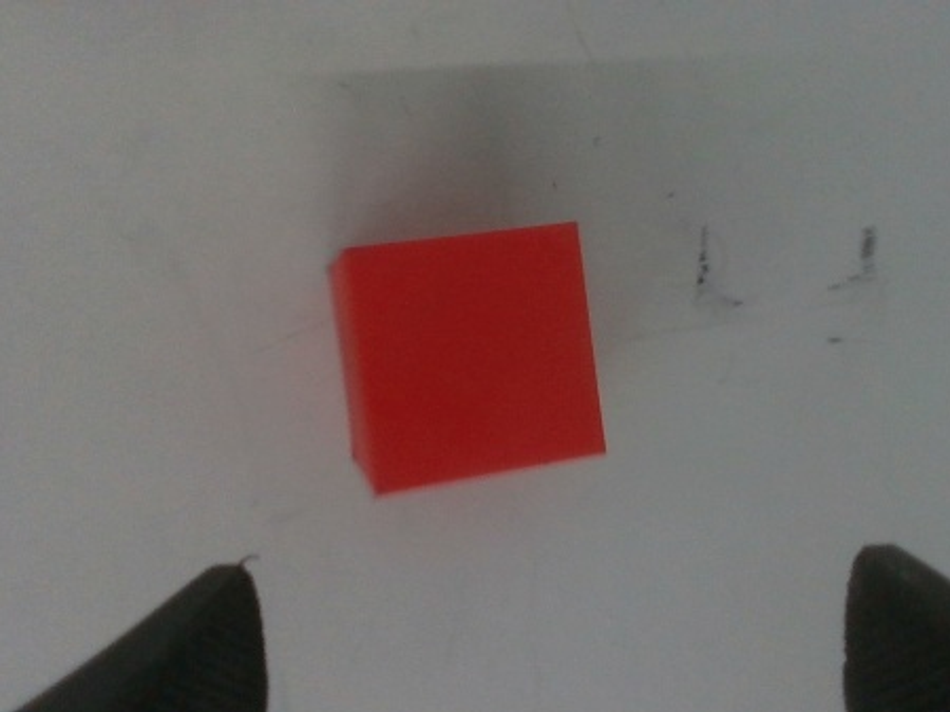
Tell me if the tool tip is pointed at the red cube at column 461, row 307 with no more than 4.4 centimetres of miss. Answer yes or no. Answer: yes
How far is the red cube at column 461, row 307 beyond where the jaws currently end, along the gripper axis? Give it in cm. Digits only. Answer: 8.4
